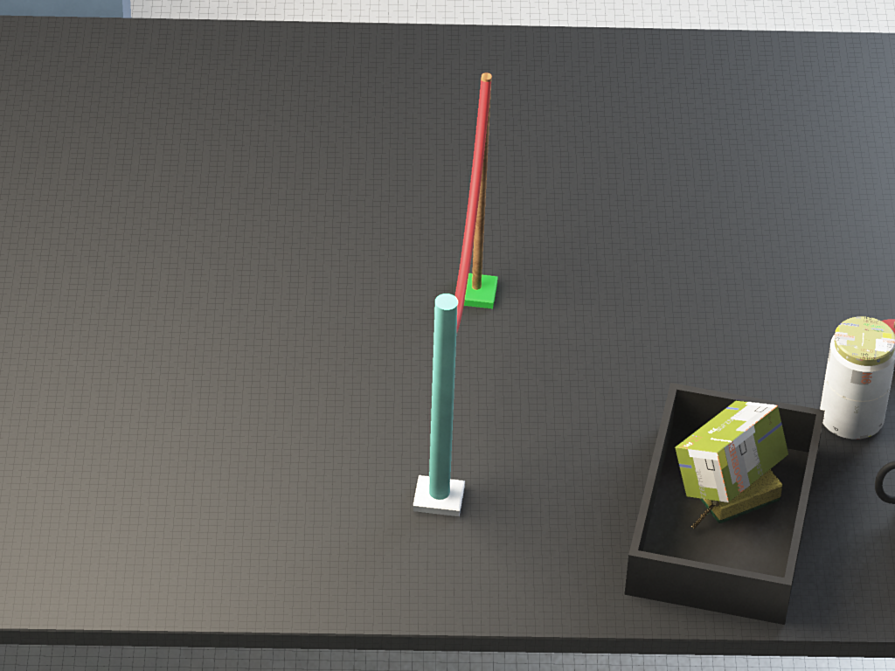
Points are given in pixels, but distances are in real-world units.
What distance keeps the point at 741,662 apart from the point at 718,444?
0.927 m

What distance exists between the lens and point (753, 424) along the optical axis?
12.840 feet

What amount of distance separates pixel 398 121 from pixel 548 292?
399 mm

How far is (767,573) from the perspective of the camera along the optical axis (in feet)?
12.779

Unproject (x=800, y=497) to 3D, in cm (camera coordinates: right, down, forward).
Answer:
(43.7, 20.1, 388.9)

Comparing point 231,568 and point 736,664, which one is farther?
point 736,664

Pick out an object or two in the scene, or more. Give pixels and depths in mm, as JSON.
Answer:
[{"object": "jar", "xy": [858, 377], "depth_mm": 3977}]

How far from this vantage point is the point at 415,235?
4.312 m

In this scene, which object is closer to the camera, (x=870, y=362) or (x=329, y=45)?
(x=870, y=362)

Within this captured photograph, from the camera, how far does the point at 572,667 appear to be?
4.716 metres

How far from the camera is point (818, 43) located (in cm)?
462.6

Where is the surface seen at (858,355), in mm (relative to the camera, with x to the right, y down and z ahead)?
(519, 25, 3960)

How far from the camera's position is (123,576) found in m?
3.867

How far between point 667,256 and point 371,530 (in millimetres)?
644

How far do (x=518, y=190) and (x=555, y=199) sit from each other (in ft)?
0.178

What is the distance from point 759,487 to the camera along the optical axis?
12.974 feet

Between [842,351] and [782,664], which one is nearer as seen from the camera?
[842,351]

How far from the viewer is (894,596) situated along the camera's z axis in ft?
12.725
